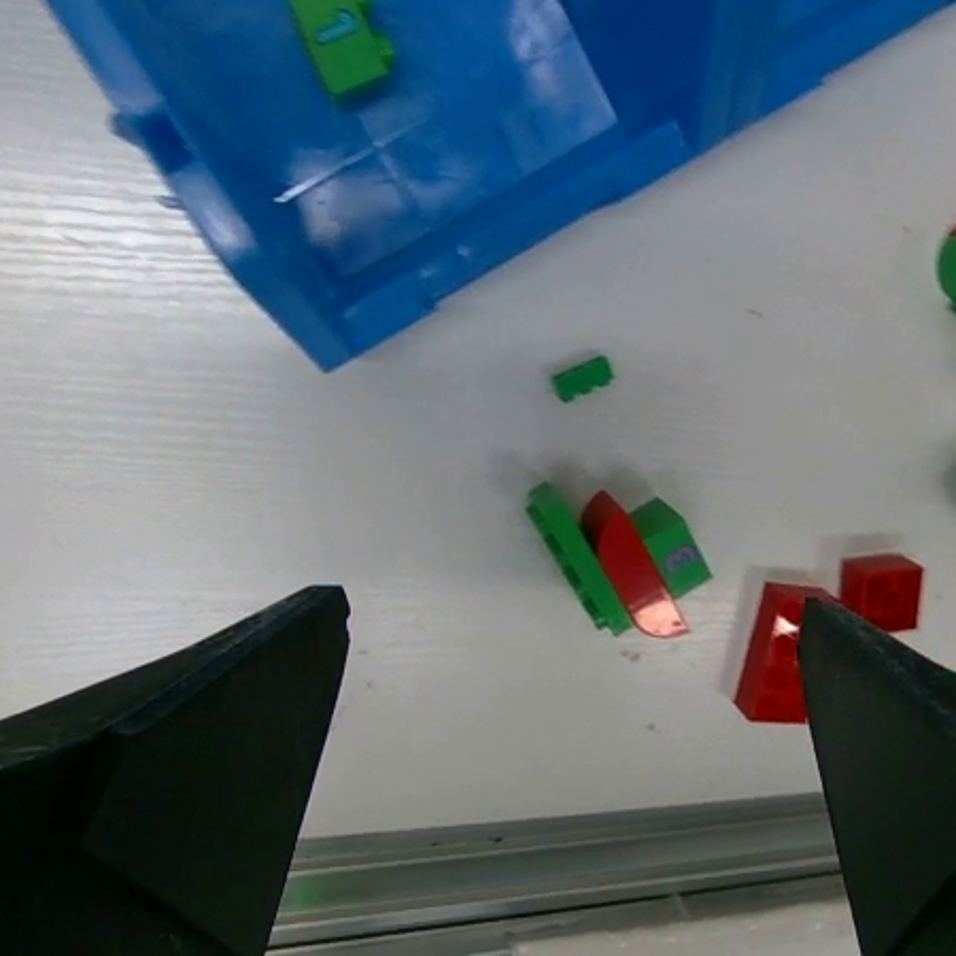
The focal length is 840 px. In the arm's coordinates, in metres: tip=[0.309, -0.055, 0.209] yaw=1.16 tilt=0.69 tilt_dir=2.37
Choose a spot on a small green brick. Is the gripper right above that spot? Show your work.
Small green brick: at (583, 379)
Going straight down, the gripper lands at: (450, 441)
Offset right in the image ≈ 0.053 m
Offset up in the image ≈ 0.024 m
Image right, in the arm's axes = (cos(yaw), sin(yaw)) = (cos(1.16), sin(1.16)) = (0.399, 0.917)
Image up, in the arm's axes = (-sin(yaw), cos(yaw)) = (-0.917, 0.399)
Move = offset right × image right + offset up × image up = 0.053 × (0.399, 0.917) + 0.024 × (-0.917, 0.399) = (-0.001, 0.058) m
New position = tip + move = (0.309, -0.055) + (-0.001, 0.058) = (0.308, 0.003) m
Length of the move = √((-0.001)² + 0.058²) = 0.058 m
Lined up (within 0.02 m)? 0.058 ≥ 0.02, so no
